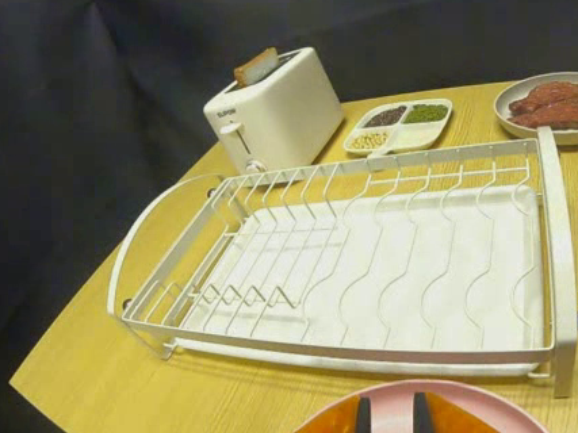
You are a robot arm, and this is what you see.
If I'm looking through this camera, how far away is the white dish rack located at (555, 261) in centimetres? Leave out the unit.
19.4
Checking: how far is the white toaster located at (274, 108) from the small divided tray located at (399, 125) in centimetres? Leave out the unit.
18.9
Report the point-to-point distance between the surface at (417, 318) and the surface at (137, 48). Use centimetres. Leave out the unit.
96.3
